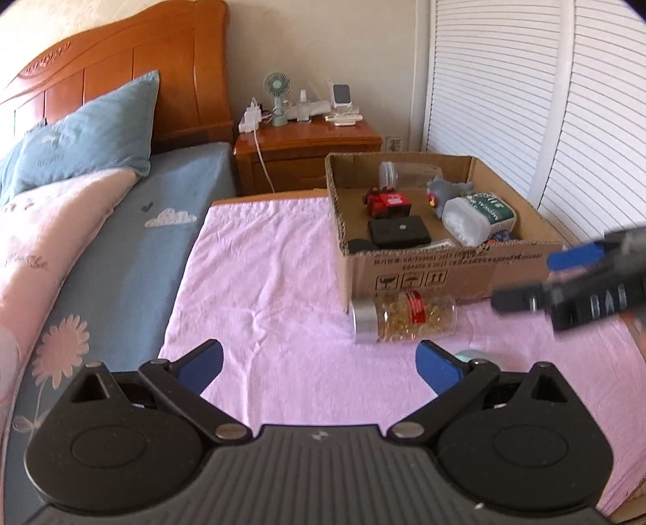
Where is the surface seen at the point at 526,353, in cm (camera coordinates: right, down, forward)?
(20.5, 8.2, 24.1)

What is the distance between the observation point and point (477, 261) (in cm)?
25.4

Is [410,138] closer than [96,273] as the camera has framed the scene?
No

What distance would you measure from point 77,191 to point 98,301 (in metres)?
0.356

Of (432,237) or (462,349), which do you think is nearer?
(462,349)

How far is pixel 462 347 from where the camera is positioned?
25.7 cm

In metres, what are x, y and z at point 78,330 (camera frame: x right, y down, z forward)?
(-0.402, 0.098, 0.373)

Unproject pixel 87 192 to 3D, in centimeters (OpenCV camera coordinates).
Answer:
(-57.0, -19.2, 55.7)

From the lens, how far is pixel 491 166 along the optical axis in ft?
2.704

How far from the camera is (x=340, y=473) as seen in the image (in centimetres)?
4.7

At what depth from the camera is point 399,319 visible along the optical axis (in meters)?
0.241

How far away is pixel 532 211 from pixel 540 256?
78 millimetres

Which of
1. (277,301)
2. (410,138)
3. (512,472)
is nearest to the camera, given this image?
(512,472)

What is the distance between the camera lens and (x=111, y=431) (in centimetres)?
5.0

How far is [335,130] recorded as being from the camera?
93.8 cm

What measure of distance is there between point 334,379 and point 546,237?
0.285 metres

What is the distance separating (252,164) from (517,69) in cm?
85.6

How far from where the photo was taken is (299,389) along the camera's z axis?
23.9cm

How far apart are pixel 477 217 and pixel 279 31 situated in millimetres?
1120

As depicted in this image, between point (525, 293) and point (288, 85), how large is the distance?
1.068m

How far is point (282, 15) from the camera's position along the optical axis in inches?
33.96

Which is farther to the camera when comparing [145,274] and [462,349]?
[145,274]

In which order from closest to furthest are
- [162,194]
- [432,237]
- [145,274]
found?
[432,237]
[145,274]
[162,194]
